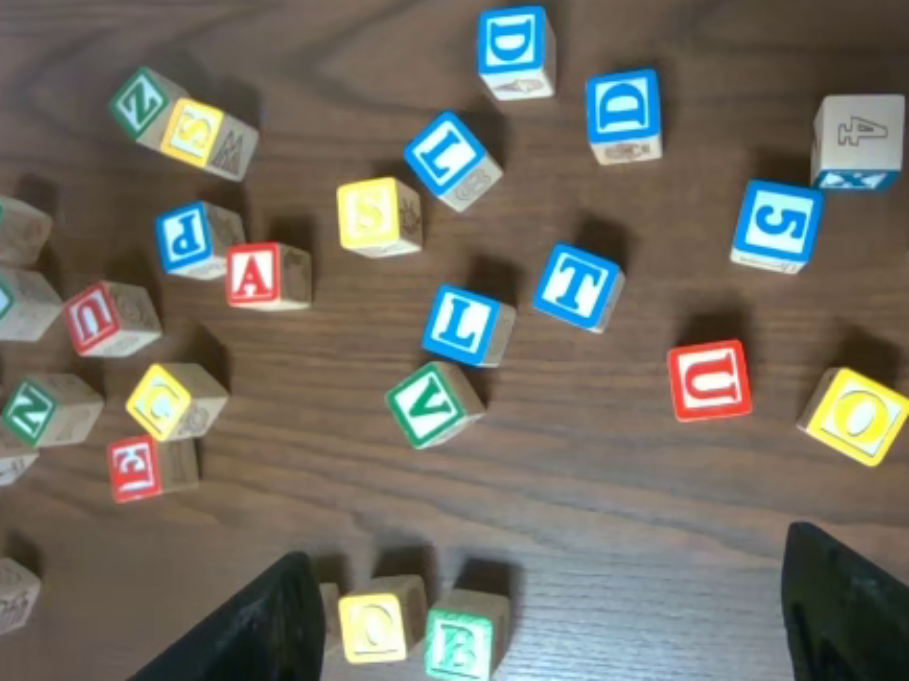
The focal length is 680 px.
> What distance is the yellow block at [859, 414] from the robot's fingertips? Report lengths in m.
Roughly 0.212 m
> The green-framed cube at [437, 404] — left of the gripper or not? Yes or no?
Yes
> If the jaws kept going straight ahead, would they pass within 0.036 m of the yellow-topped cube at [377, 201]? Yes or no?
No
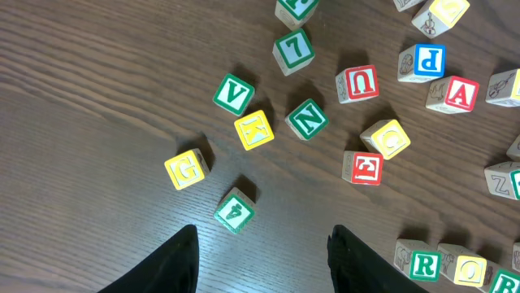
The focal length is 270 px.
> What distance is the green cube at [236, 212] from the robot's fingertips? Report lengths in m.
Roughly 0.162 m
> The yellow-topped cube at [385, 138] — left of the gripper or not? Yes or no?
No
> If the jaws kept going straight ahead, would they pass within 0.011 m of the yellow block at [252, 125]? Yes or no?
No
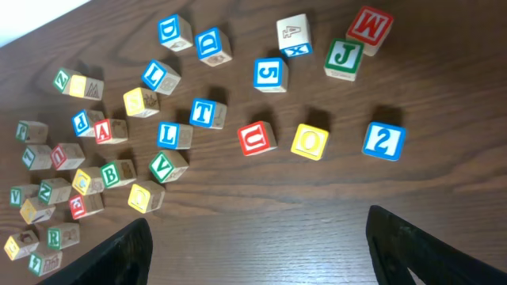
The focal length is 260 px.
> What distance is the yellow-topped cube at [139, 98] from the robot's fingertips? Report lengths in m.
Roughly 0.286 m
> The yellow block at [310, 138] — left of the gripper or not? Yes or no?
No
